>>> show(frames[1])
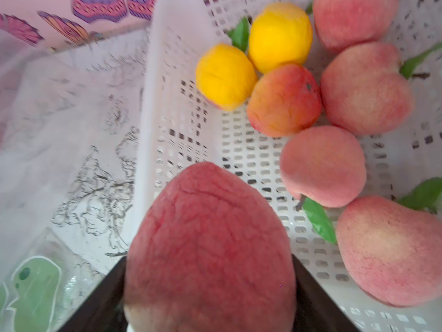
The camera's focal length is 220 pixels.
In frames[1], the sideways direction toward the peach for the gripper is right.
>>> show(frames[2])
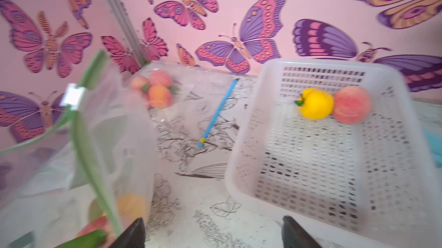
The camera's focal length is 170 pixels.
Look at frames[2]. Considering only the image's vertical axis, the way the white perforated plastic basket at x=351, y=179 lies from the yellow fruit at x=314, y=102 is down.
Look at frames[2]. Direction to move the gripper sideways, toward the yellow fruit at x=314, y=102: right.
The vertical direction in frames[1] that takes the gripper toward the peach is up.
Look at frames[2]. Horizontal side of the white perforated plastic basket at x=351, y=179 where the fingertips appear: left
